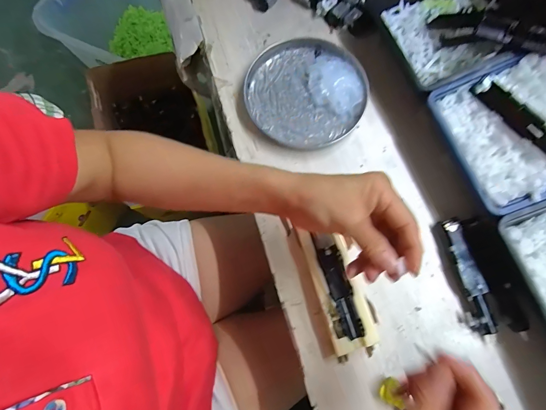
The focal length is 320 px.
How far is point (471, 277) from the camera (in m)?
0.330
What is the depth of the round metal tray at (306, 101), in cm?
39.2
